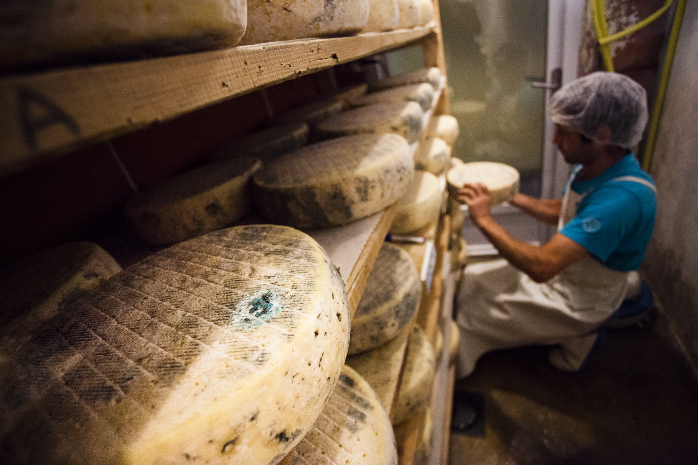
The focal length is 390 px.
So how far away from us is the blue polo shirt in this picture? 35.8 inches.
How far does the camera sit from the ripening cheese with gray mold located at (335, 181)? 21.2 inches.
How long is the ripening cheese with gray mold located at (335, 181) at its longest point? 9.3 inches.
